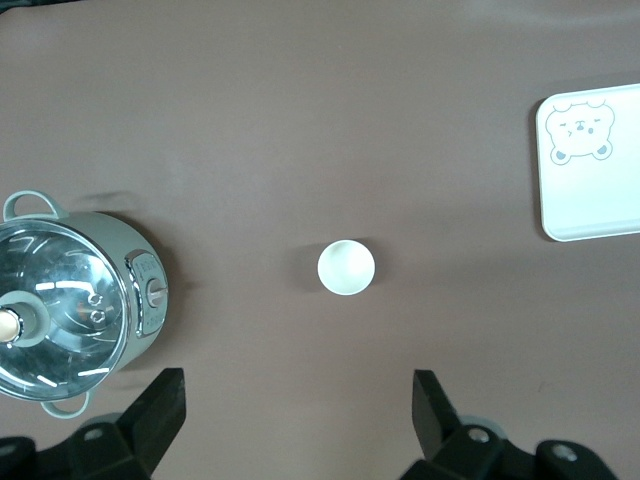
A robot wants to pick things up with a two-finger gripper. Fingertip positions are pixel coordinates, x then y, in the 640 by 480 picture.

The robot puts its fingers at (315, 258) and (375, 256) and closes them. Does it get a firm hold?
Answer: Yes

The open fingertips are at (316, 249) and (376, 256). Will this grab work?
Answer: Yes

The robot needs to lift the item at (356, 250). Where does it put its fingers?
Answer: [[315, 270], [375, 257]]

